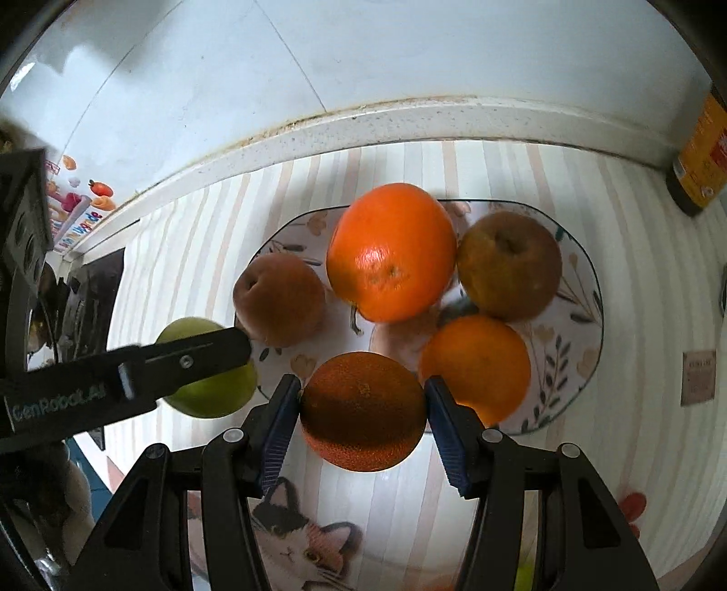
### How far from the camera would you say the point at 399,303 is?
14.9 cm

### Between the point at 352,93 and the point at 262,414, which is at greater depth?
The point at 352,93

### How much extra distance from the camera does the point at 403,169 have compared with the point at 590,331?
9.8 cm

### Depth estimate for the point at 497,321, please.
14.0 cm

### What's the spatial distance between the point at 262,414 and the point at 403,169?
23.4 cm

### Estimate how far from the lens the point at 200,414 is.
12.0 cm

